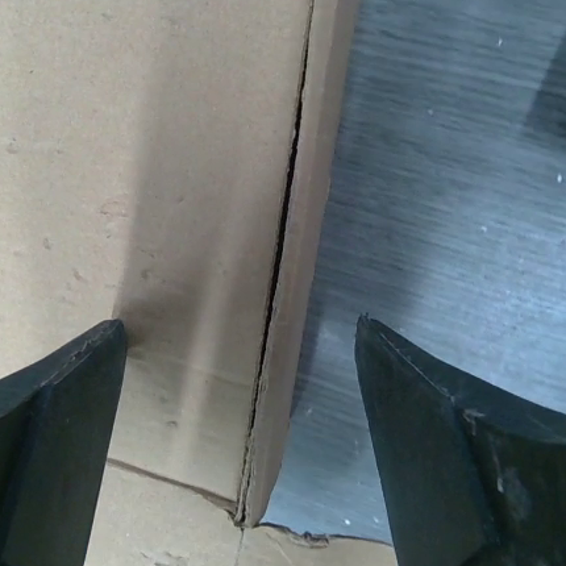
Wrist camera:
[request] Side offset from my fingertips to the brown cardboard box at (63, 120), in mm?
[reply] 53 mm to the left.
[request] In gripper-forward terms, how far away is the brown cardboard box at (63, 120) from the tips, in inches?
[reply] The brown cardboard box at (63, 120) is 2.1 in ahead.
